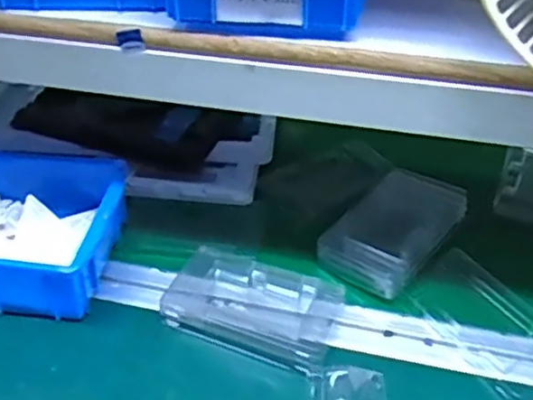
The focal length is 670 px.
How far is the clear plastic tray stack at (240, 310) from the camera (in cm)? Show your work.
Opposite edges: (165, 291), (327, 351)
True size ≈ 13.4 cm
Size in the image = sqrt((327 - 165)^2 + (351 - 291)^2) = 173 px
Depth = focal length * true size / size in the image = 670 * 13.4 / 173 = 51.9 cm
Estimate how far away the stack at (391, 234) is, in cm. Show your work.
Opposite edges: (435, 179), (347, 283)
True size ≈ 11.7 cm
Size in the image = sqrt((435 - 347)^2 + (283 - 179)^2) = 136 px
Depth = focal length * true size / size in the image = 670 * 11.7 / 136 = 57.6 cm
